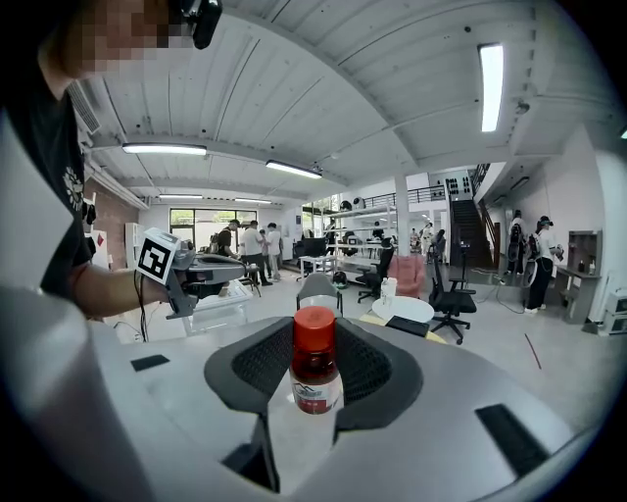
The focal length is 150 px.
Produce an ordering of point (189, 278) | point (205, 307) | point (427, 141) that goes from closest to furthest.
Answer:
point (189, 278)
point (205, 307)
point (427, 141)

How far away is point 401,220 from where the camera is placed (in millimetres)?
3029

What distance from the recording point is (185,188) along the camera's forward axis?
3199 mm

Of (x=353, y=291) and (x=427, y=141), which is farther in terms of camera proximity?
(x=353, y=291)

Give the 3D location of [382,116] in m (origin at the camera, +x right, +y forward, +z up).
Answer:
(0.848, 1.386, 1.631)

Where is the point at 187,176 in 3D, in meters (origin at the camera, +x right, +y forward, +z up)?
(-3.238, 2.899, 1.805)

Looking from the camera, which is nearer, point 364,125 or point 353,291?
point 364,125

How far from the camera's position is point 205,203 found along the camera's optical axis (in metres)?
4.71

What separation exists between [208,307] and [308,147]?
283.1 cm

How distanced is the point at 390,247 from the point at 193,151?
345.8 cm

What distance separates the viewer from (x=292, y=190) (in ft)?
16.48

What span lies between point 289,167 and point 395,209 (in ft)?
8.01

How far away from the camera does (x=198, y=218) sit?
4.67m

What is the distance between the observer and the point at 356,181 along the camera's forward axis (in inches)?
153.85

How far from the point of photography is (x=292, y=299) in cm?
305.0

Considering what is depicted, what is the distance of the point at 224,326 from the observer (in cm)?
103.3

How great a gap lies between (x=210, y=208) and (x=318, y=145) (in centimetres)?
475.7

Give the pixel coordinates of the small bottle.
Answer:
[315, 371]
